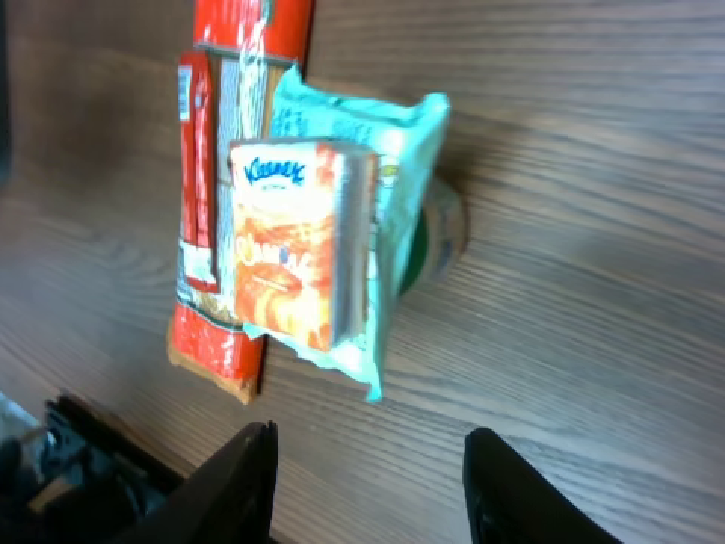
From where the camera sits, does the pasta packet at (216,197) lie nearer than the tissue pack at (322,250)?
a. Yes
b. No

b.

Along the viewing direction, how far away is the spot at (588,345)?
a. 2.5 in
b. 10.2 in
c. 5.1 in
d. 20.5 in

b.

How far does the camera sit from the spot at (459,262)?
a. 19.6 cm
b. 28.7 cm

b.

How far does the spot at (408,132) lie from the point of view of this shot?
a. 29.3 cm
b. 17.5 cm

b.

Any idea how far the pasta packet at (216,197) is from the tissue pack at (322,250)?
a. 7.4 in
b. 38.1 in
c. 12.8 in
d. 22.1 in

a.

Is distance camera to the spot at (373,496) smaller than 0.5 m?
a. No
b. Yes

b.

